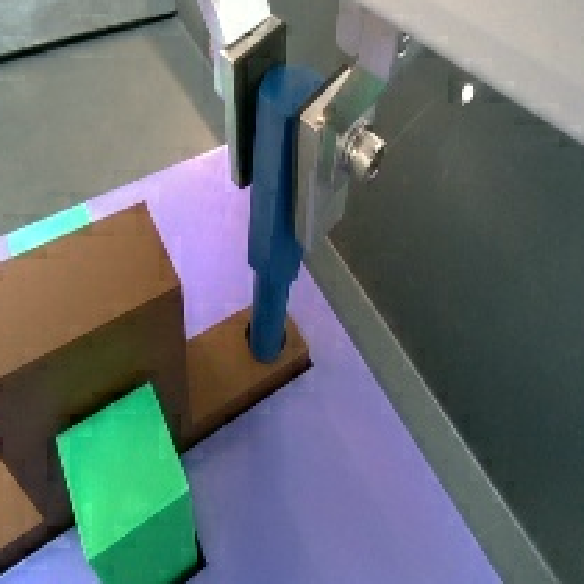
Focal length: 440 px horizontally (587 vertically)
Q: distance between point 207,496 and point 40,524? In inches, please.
2.4 inches.
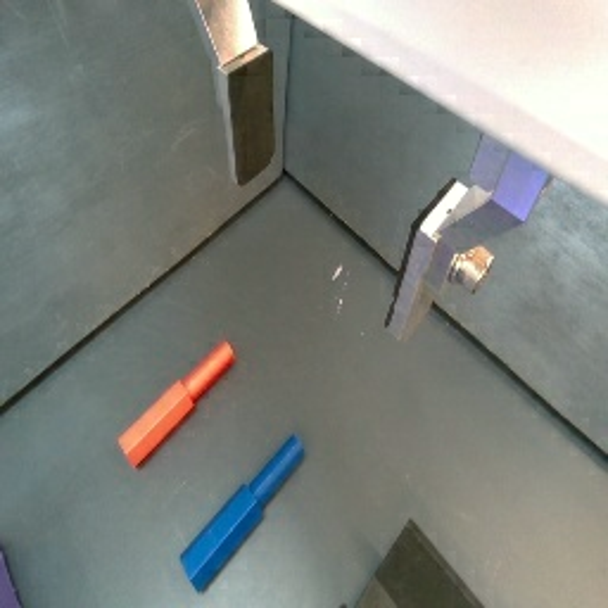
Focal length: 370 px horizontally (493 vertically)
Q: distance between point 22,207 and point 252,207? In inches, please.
8.3 inches.
